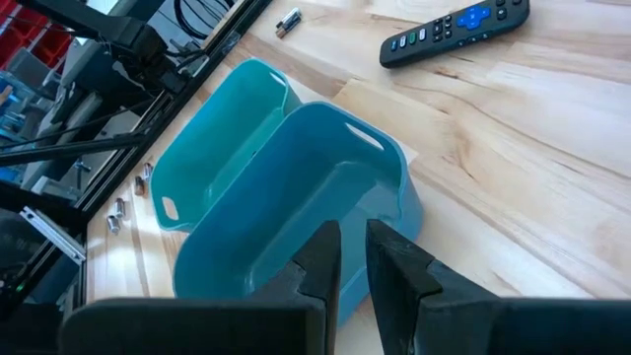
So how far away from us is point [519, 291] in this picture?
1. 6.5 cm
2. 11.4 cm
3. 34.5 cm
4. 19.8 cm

4

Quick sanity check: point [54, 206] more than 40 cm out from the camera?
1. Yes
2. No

1

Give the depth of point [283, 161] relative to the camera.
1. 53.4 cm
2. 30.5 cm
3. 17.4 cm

2

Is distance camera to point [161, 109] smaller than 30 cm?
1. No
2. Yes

1

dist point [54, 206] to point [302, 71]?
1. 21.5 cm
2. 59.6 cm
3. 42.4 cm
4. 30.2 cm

2

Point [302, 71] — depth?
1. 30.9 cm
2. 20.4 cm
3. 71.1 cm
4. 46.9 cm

4

